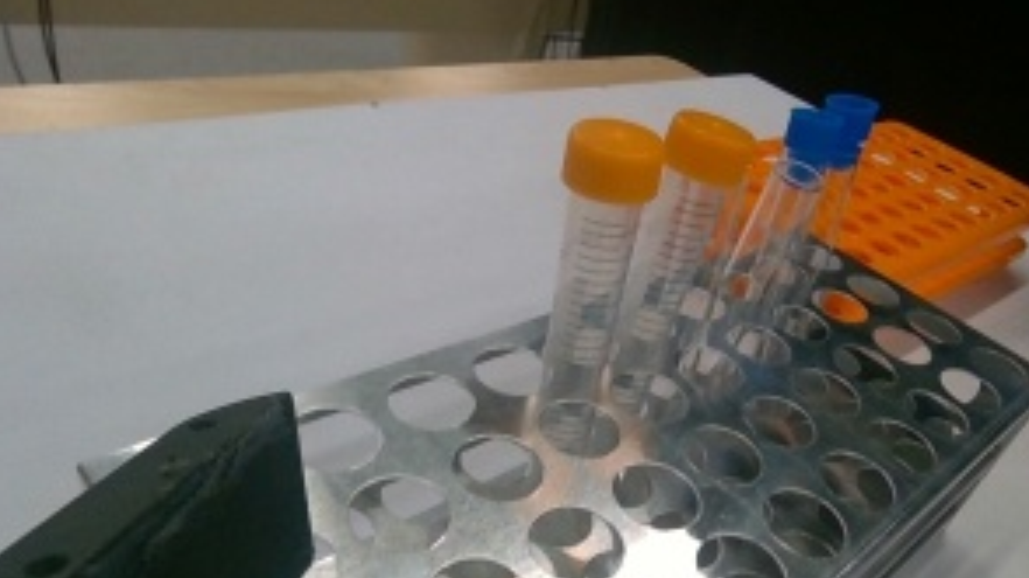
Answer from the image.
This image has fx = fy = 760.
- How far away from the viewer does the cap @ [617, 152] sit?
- 154 millimeters
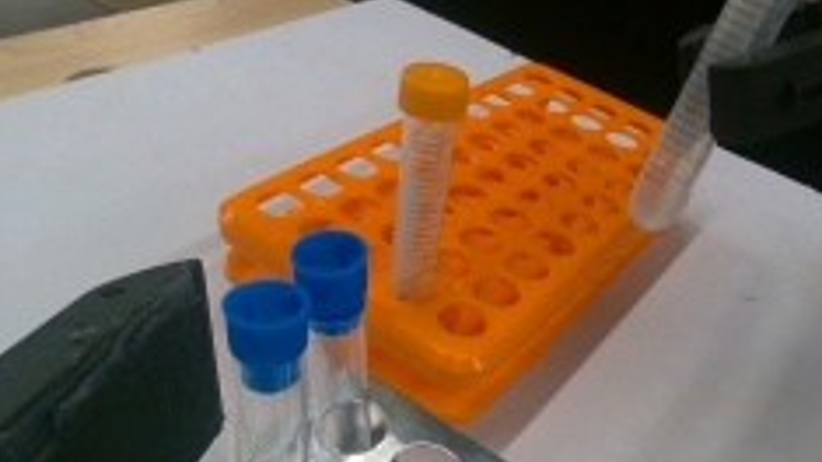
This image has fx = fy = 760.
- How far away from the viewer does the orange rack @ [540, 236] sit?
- 319 millimeters
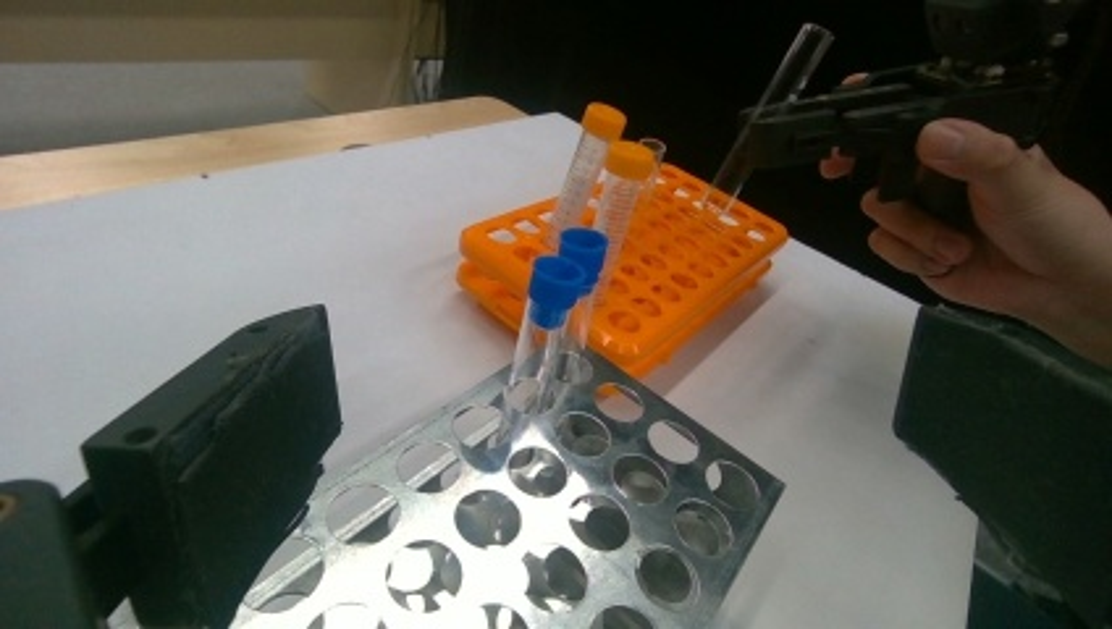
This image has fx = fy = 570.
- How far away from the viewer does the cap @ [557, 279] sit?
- 177 millimeters
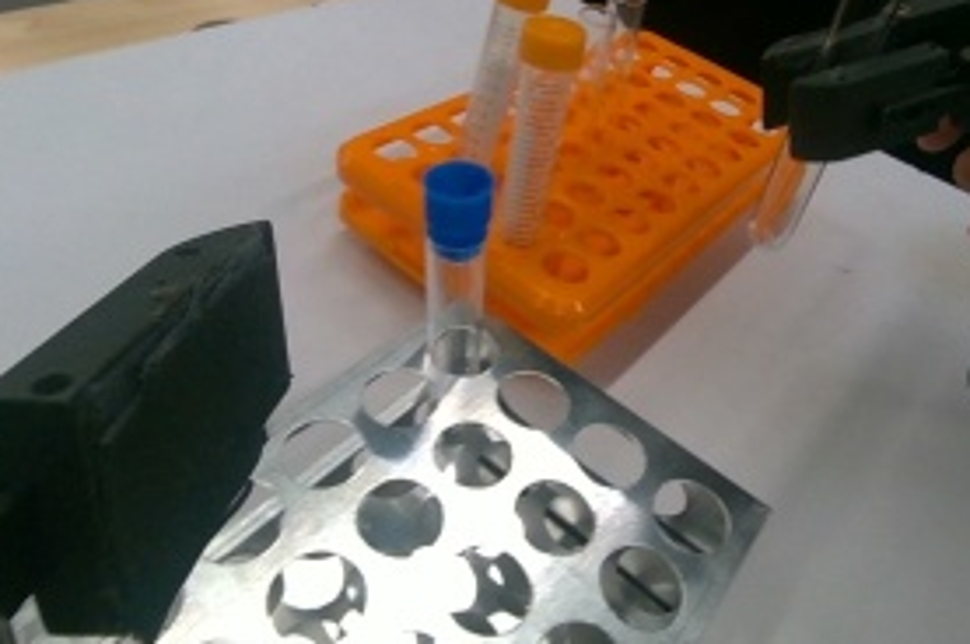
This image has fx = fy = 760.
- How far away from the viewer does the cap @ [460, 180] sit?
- 170 millimeters
